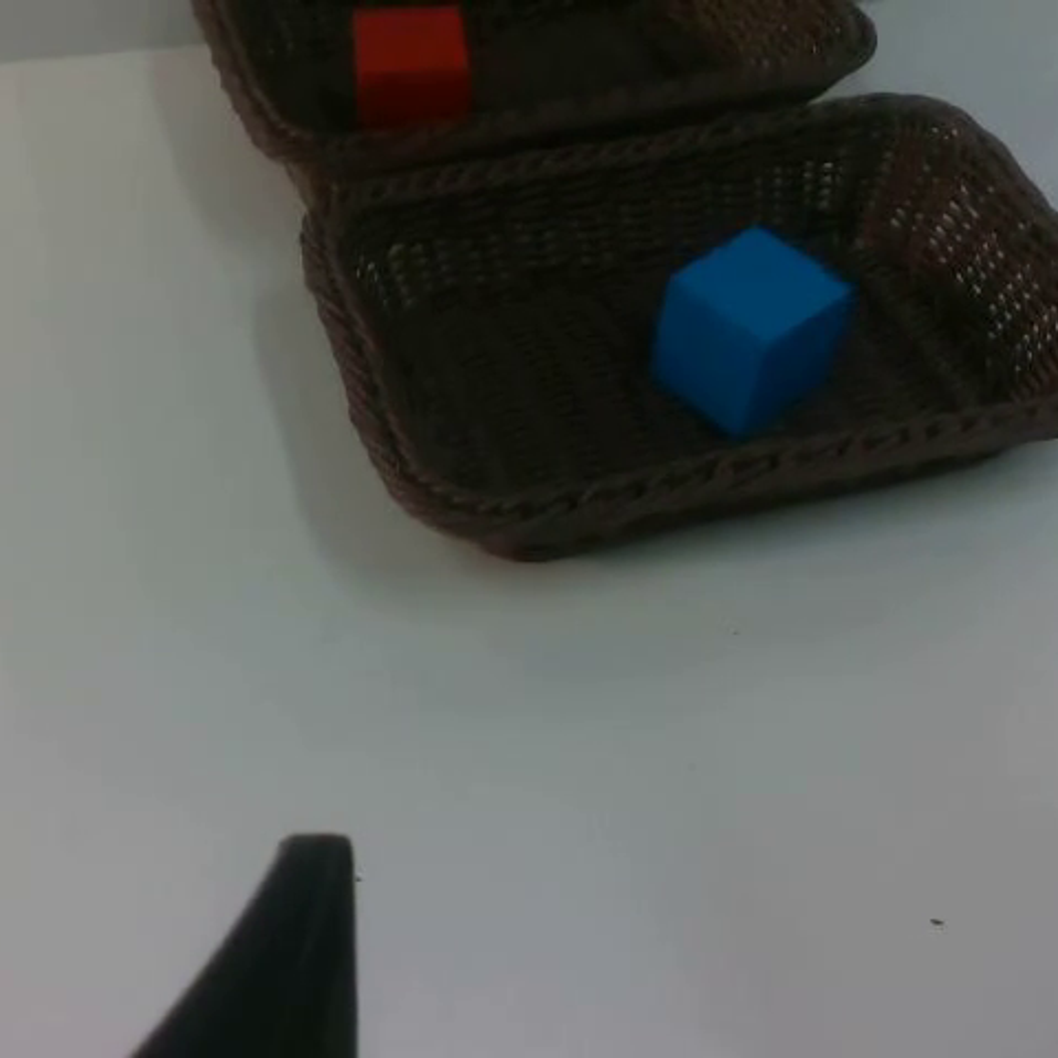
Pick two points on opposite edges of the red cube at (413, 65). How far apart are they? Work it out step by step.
True size ≈ 5.0 cm
Endpoints: (355, 68), (467, 63)
Size in the image = √((467 - 355)² + (68 - 63)²) = 112 px
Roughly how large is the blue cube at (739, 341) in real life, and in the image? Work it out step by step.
True size ≈ 7.0 cm
Endpoints: (693, 406), (802, 254)
Size in the image = √((802 - 693)² + (406 - 254)²) = 187 px
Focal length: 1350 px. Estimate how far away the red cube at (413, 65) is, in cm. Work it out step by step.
Distance = focal length × true size / size in the image = 1350 × 5.0 / 112 = 60.3 cm
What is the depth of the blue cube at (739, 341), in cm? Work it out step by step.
Distance = focal length × true size / size in the image = 1350 × 7.0 / 187 = 50.5 cm
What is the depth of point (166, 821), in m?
0.439
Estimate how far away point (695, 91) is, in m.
0.591
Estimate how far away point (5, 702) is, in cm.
46.8
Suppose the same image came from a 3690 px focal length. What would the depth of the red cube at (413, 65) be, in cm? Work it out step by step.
Distance = focal length × true size / size in the image = 3690 × 5.0 / 112 = 164.7 cm
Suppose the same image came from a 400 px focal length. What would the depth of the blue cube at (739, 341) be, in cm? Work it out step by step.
Distance = focal length × true size / size in the image = 400 × 7.0 / 187 = 15.0 cm
